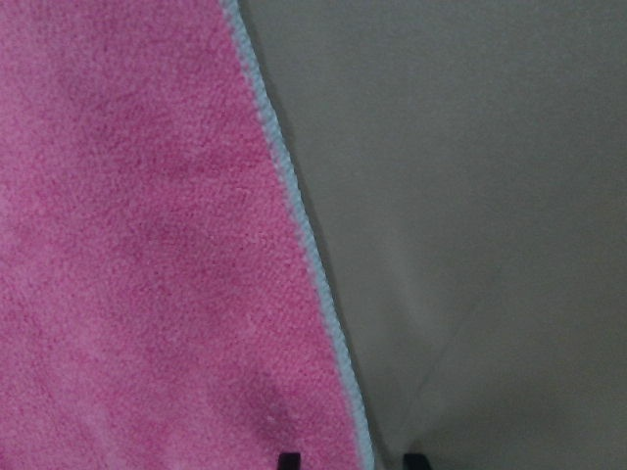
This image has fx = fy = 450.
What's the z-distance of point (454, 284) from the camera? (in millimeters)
140 mm.
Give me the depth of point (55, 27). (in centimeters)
15.7 cm.
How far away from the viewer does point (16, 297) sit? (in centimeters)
17.9 cm.
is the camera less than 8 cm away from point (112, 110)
No.
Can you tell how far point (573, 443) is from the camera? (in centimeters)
13.8 cm.
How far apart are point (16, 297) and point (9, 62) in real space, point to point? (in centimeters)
8.9 cm.
